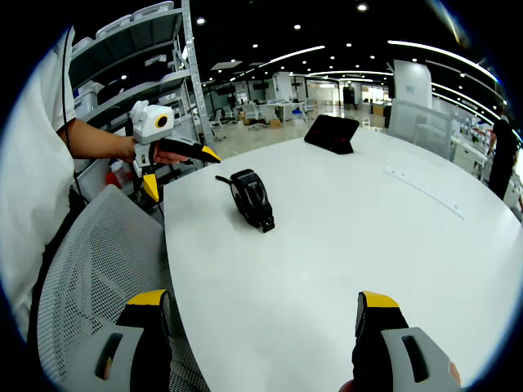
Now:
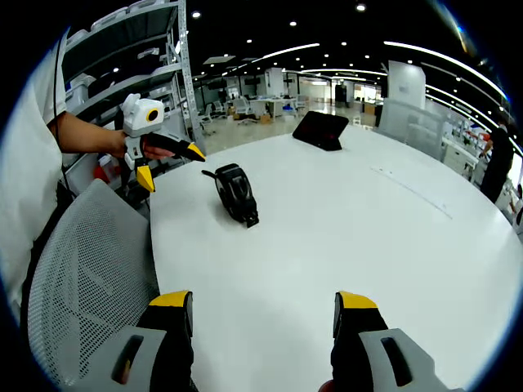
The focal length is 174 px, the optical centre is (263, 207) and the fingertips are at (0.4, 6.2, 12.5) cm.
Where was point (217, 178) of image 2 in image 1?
[232, 184]
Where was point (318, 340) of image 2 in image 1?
[334, 342]
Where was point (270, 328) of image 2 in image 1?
[286, 331]
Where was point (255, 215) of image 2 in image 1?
[271, 220]
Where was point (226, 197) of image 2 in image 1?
[242, 202]
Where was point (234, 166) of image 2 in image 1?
[249, 171]
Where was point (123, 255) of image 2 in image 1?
[138, 260]
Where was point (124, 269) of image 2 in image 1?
[139, 274]
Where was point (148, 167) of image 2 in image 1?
[154, 175]
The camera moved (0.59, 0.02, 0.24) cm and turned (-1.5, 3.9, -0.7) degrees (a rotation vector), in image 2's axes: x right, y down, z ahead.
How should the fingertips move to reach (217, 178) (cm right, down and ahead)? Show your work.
In image 1: (232, 184)
Lens distortion: small
With the camera's turn undone = (232, 184) rotated by (1.5, -3.9, 0.7) degrees = (220, 179)
Shift in x = 220 - 217 = 3 px, too small to triangulate
Depth by eye ~ 29.4 cm
Right of the camera ~ -8.1 cm
Down from the camera ~ -5.1 cm
From the fingertips = (right, down, depth) - fingertips = (-8.1, -5.1, 29.4) - (0.4, 6.2, 12.5) = (-8.5, -11.3, 16.9) cm
Between the fingers? no
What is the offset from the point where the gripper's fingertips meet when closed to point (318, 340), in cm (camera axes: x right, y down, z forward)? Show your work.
In image 1: (334, 342)
Lens distortion: too large to triangulate
Depth by eye ~ 13.5 cm
Right of the camera ~ 5.7 cm
Down from the camera ~ 13.9 cm
From the fingertips = (right, down, depth) - fingertips = (5.7, 13.9, 13.5) - (0.4, 6.2, 12.5) = (5.3, 7.7, 1.0) cm
Between the fingers? no
